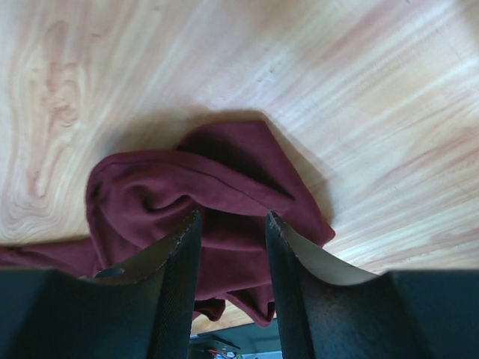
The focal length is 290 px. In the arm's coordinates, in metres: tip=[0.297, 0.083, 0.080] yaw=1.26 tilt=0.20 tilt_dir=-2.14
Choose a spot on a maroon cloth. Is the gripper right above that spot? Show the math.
Maroon cloth: at (228, 171)
Spot straight below the gripper: (250, 148)
Error right in the picture ≈ -0.012 m
Error up in the picture ≈ -0.009 m
Picture right, in the arm's axes = (cos(yaw), sin(yaw)) = (cos(1.26), sin(1.26)) = (0.306, 0.952)
Picture up, in the arm's axes = (-sin(yaw), cos(yaw)) = (-0.952, 0.306)
Move = error right × picture right + error up × picture up = -0.012 × (0.306, 0.952) + (-0.009) × (-0.952, 0.306) = (0.005, -0.014) m
Goal = tip + move = (0.297, 0.083) + (0.005, -0.014) = (0.302, 0.069) m
Distance to move = √(0.005² + (-0.014)²) = 0.015 m
Lined up (within 0.02 m)? 0.015 < 0.02, so yes
